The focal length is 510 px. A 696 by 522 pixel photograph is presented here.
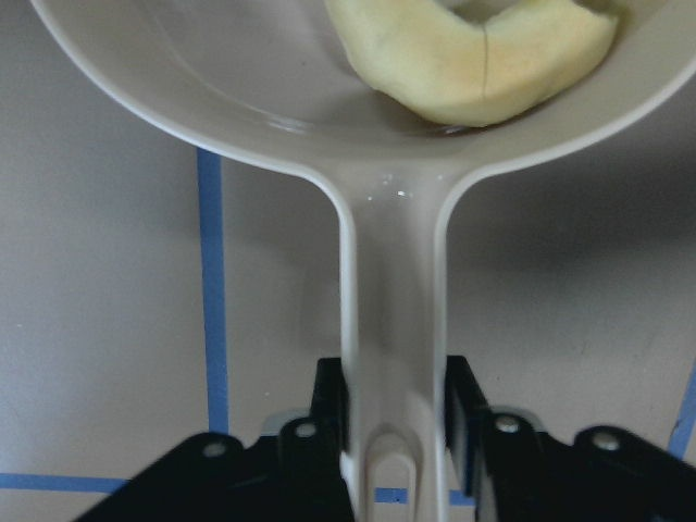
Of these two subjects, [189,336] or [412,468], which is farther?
[189,336]

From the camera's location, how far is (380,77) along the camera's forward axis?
0.548ft

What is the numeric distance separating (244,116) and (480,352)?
150 mm

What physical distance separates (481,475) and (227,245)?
0.153 metres

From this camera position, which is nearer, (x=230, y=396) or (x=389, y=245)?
(x=389, y=245)

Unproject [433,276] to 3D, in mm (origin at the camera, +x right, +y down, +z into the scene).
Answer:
(22, 5, 150)

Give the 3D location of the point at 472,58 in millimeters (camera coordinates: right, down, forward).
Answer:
(37, -64, 161)

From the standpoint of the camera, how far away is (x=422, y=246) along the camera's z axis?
15.2cm

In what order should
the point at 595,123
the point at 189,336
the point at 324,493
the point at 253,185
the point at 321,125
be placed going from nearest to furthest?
the point at 324,493 < the point at 595,123 < the point at 321,125 < the point at 253,185 < the point at 189,336

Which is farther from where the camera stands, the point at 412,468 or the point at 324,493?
the point at 412,468

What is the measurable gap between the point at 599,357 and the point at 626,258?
5.0cm

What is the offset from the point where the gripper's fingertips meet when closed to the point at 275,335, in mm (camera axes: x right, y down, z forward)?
(-49, -3, 79)

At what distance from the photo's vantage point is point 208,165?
0.214 m

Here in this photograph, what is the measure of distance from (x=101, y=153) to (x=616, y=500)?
0.699 feet

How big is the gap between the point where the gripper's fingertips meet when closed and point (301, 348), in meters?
0.089

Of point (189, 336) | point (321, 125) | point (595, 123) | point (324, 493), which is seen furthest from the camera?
point (189, 336)

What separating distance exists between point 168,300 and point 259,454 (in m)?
0.141

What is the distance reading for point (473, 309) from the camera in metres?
0.236

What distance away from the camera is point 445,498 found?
152 mm

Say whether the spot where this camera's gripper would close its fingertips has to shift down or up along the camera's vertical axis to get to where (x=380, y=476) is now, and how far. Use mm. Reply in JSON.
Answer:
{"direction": "down", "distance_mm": 37}

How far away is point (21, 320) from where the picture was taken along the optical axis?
0.233 metres

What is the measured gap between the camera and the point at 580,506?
0.089 m

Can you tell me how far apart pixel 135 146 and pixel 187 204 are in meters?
0.031

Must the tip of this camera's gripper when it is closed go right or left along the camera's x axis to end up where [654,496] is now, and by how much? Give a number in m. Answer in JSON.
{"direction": "right", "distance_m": 0.041}

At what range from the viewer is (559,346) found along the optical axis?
243 millimetres

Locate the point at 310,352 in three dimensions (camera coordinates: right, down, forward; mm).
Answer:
(-22, 44, 241)

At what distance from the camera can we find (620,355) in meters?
0.245
